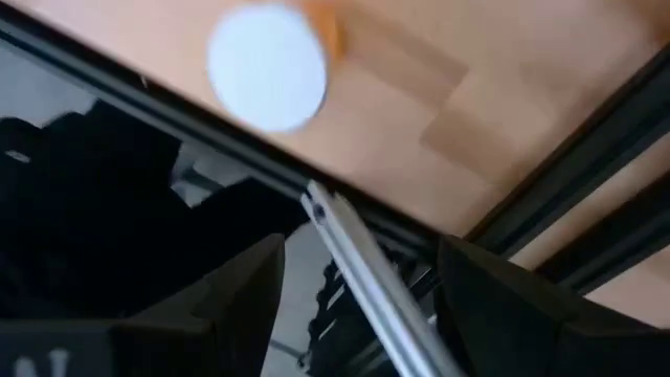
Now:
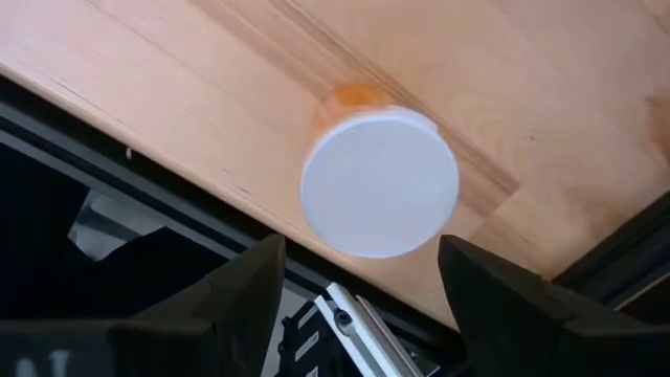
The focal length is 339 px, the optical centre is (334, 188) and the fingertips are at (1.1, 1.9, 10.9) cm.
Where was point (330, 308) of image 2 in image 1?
[311, 203]
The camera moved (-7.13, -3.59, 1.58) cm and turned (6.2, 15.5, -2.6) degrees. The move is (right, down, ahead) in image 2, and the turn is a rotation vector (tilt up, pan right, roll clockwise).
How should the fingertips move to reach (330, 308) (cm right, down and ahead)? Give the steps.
Same point in image 1: (311, 203)
Lens distortion: small
With the camera's turn undone = (311, 203) rotated by (-6.2, -15.5, 2.6) degrees = (212, 239)
Shift in x = 212 − 330 = -118 px
Pixels from centre = 212 − 334 = -122 px
Depth = (focal length × move right − pixels from centre × move ahead) / shift = (339 × (-7.13) − (-122) × 1.58) / (-118) = (-2417.07 − (-192.76)) / (-118) = -2224.31 / (-118) = 18.9 cm
Right of the camera = (x − centre x) × depth / focal length = (330 − 334) × 18.9 / 339 = -0.2 cm
Down from the camera = (y − centre y) × depth / focal length = (308 − 188) × 18.9 / 339 = 6.7 cm
From the fingertips = (right, down, depth) − fingertips = (-0.2, 6.7, 18.9) − (1.1, 1.9, 10.9) = (-1.3, 4.8, 8.0) cm
Is that point where the fingertips would close? no
